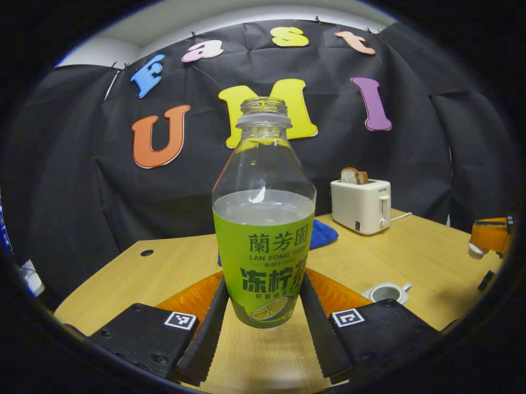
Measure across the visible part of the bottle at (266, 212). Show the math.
Actual size ≈ 5.3 cm
Endpoints: (212, 208), (313, 216)
Size in the image = √((313 - 212)² + (216 - 208)²) = 101 px
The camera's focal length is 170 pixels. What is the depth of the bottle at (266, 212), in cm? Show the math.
Depth = focal length × actual size / size in the image = 170 × 5.3 / 101 = 8.9 cm
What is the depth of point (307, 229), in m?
0.090
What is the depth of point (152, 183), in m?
0.601
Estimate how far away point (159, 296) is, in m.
0.262
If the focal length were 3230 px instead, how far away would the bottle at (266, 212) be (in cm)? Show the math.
Depth = focal length × actual size / size in the image = 3230 × 5.3 / 101 = 169.5 cm
